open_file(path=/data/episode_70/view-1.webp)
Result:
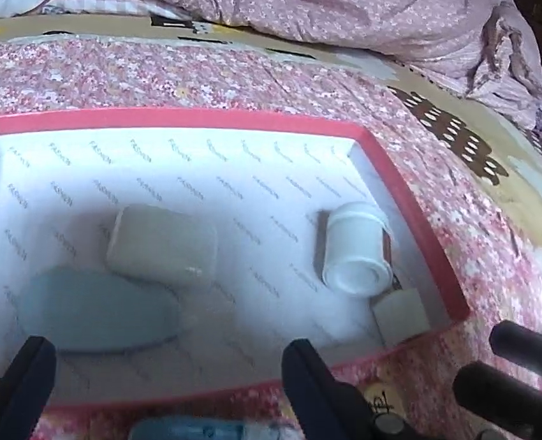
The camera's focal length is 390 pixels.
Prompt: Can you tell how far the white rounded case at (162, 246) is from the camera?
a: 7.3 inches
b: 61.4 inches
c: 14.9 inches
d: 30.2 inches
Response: a

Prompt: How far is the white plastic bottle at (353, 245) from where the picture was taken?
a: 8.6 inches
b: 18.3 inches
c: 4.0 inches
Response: a

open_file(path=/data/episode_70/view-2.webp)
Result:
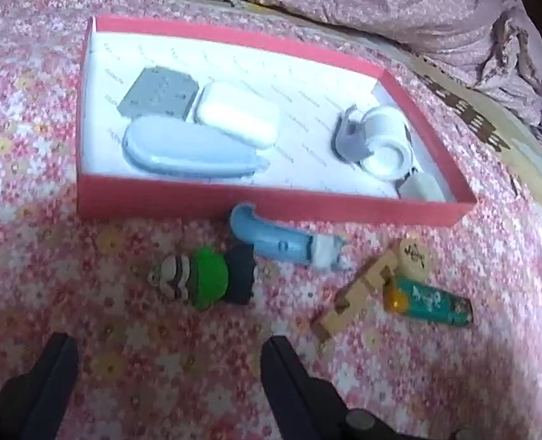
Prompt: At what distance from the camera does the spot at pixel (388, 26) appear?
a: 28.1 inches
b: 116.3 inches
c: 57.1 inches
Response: a

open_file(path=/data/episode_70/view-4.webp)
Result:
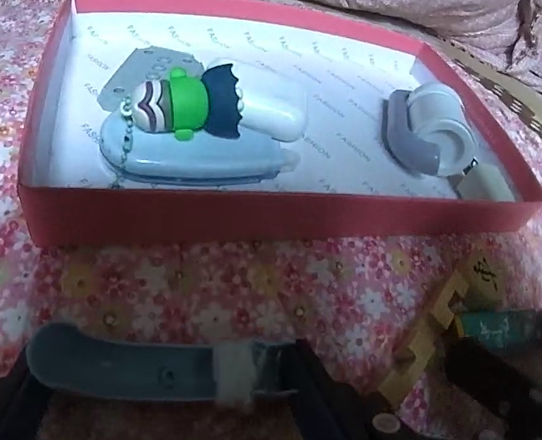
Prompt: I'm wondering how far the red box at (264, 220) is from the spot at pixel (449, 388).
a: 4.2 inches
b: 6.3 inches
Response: a

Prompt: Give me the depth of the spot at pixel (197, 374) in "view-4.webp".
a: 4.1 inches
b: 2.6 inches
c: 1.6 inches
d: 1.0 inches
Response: a

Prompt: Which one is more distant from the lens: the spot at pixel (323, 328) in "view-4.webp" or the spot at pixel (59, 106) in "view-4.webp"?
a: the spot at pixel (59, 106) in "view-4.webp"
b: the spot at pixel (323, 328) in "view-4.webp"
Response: a

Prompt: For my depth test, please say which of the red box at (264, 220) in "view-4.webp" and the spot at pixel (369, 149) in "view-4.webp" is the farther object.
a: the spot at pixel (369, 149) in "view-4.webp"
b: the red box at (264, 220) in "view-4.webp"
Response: a

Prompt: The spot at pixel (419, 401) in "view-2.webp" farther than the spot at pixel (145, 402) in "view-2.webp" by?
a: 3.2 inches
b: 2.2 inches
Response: b

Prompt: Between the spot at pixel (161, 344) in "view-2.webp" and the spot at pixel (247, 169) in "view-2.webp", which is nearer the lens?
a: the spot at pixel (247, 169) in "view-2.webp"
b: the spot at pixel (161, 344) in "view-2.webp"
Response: b

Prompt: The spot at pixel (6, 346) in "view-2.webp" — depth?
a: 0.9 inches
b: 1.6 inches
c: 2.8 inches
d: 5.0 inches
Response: d

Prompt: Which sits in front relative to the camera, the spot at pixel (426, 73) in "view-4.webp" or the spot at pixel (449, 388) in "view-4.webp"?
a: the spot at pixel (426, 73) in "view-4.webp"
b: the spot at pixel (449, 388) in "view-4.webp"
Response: b

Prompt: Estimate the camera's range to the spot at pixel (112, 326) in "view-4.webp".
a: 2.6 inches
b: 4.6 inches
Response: b

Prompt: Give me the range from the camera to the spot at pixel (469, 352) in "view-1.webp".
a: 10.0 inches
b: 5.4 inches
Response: a

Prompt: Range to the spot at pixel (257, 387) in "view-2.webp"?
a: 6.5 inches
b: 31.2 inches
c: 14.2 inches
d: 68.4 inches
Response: a

